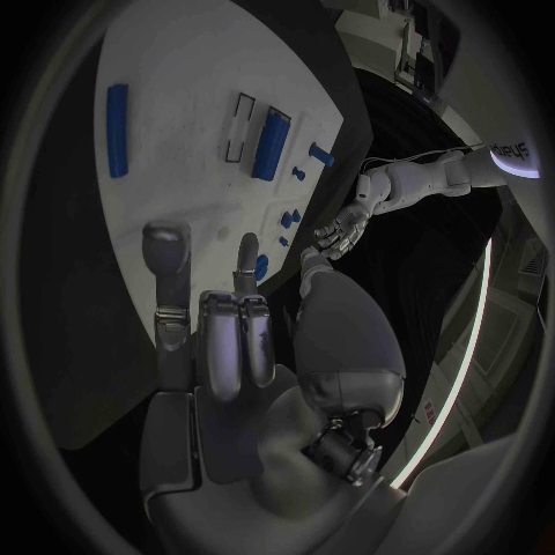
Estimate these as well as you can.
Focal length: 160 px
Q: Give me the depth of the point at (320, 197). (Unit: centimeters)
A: 41.4 centimeters.
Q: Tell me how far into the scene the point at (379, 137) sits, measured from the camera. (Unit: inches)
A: 36.5 inches.
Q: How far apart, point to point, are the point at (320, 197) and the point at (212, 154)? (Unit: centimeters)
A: 35.6 centimeters.
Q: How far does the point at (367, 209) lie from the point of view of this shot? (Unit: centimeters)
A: 38.1 centimeters.
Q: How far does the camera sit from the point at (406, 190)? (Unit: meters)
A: 0.325 meters.
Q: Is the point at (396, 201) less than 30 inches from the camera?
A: Yes.
